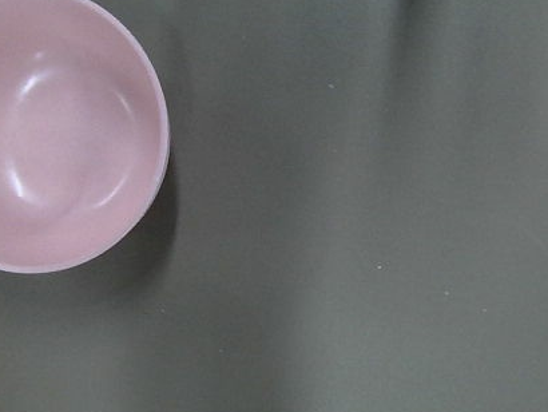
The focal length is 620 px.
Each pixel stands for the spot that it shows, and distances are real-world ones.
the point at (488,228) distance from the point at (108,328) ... 21.9 cm
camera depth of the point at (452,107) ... 33.4 cm
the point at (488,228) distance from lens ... 33.1 cm
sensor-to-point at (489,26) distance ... 33.3 cm
